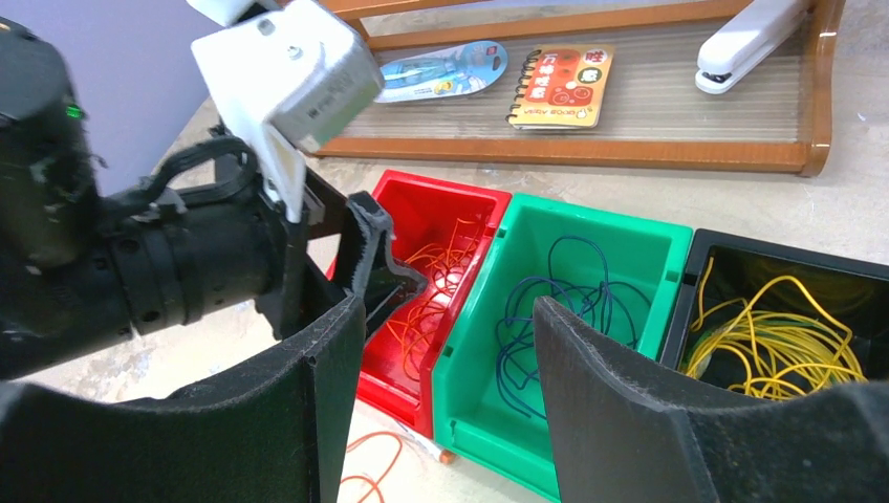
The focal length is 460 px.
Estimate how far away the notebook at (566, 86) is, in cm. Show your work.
Actual span ≈ 8.1 cm
Edge pixels: (518, 86), (604, 86)
Span in pixels = 604 − 518 = 86 px
Depth = focal length × actual span / span in pixels = 460 × 8.1 / 86 = 43.3 cm
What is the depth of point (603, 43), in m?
0.46
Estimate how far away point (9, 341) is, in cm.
14.7
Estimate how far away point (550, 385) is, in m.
0.12
